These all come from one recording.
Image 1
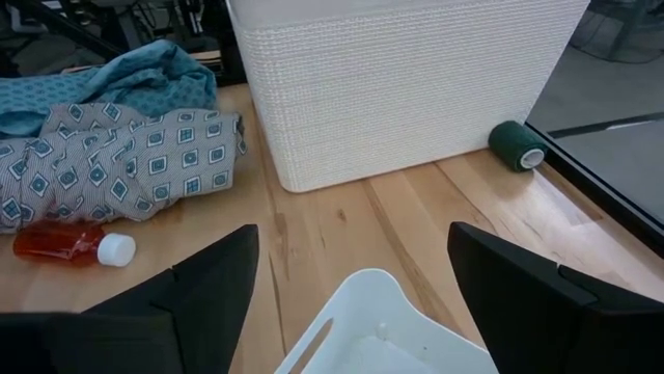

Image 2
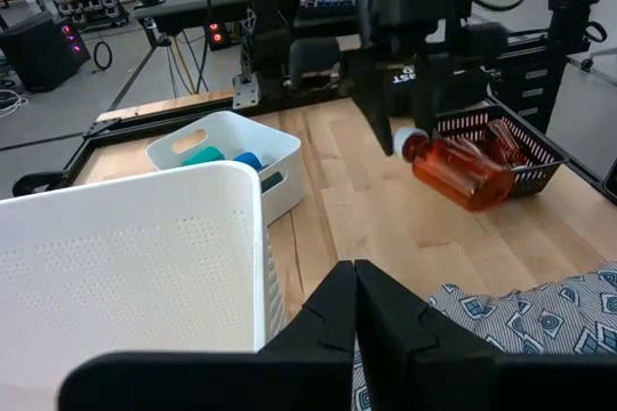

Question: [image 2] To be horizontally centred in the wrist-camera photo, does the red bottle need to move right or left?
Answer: left

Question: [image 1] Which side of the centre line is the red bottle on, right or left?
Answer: left

